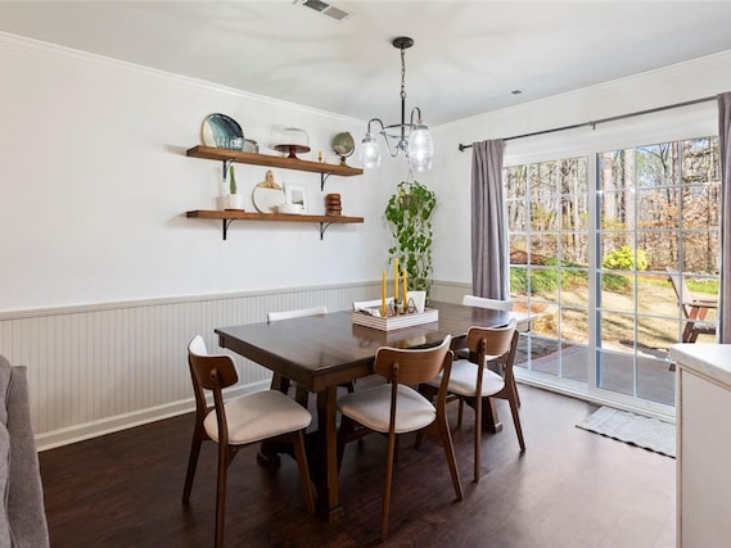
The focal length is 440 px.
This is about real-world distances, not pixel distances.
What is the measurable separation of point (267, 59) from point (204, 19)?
561 mm

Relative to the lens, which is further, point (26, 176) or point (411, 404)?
point (26, 176)

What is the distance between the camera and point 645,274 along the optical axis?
129 inches

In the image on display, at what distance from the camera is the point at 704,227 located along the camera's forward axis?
301cm

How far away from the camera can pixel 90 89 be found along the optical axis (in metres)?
2.84

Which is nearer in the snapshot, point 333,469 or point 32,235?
point 333,469

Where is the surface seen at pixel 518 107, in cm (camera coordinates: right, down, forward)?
(136, -148, 391)

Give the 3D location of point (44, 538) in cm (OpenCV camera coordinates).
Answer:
(-65, 54, 89)

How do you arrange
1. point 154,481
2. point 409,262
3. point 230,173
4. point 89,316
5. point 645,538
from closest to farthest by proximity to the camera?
point 645,538 → point 154,481 → point 89,316 → point 230,173 → point 409,262

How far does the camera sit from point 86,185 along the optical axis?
2.85 m

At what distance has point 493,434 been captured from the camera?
2904 millimetres

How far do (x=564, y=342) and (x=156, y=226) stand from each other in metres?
3.41

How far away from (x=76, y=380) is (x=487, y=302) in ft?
9.71

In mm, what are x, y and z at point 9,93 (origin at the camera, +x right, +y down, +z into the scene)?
(-2099, -1068, 2587)

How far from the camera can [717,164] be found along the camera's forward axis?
2962 mm

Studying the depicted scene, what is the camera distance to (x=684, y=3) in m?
2.26

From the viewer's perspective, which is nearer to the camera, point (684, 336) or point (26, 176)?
point (26, 176)

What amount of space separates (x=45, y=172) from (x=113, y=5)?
1.11m

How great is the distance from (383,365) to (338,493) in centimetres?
78

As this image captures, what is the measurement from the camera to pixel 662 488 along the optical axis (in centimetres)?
227

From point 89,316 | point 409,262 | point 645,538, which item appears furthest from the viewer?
point 409,262

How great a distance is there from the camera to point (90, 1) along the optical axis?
7.27 feet

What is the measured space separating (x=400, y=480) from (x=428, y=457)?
1.06 feet
